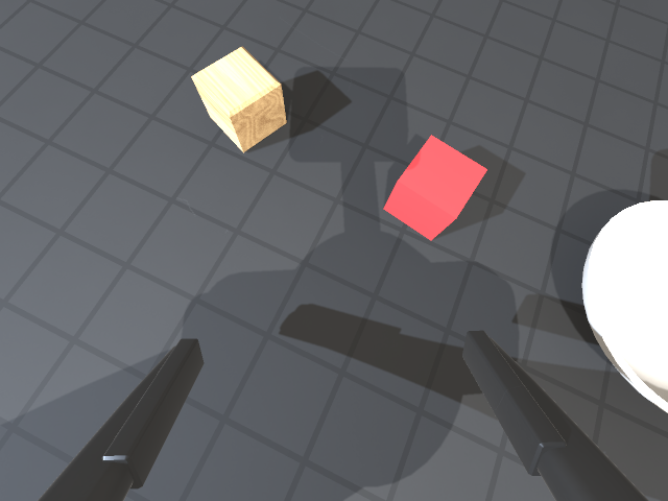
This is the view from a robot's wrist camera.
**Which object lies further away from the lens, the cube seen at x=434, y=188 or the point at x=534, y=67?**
point at x=534, y=67

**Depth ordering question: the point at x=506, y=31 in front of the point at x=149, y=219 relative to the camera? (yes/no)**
no

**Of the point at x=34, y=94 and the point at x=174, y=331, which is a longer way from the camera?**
point at x=34, y=94

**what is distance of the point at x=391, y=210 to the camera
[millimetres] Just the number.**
134

